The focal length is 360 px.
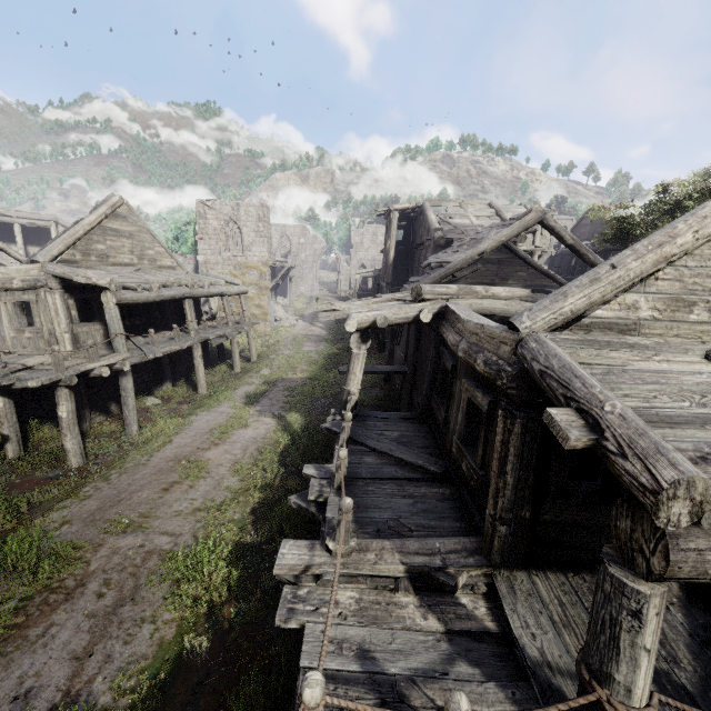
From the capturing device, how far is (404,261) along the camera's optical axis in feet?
95.9

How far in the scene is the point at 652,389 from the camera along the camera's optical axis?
3629mm

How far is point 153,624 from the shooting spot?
577 cm

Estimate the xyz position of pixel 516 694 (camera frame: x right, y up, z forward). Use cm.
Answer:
(157, -331, 347)

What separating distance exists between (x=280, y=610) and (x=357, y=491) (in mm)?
2395

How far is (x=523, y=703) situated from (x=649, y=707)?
1170 mm

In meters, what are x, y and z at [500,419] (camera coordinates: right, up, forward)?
(1.87, -0.83, 4.59)

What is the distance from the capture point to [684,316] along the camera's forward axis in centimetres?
467

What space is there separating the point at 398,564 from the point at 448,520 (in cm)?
129

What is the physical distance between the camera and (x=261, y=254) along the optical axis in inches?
1249

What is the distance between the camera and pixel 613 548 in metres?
2.94

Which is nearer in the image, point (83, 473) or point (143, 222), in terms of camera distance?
point (83, 473)

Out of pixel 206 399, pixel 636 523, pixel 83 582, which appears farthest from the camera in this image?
pixel 206 399

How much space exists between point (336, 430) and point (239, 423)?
6455 millimetres

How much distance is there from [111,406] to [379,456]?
12.6 meters

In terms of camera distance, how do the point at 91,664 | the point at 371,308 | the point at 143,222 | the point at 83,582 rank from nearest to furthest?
1. the point at 91,664
2. the point at 83,582
3. the point at 371,308
4. the point at 143,222

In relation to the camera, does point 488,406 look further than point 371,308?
No

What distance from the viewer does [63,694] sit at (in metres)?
4.71

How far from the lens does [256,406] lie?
617 inches

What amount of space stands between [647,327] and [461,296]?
17.0 ft

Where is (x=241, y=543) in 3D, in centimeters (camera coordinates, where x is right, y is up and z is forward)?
(-249, -412, 777)

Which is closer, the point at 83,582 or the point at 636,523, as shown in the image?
the point at 636,523

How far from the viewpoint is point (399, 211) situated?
27391 mm
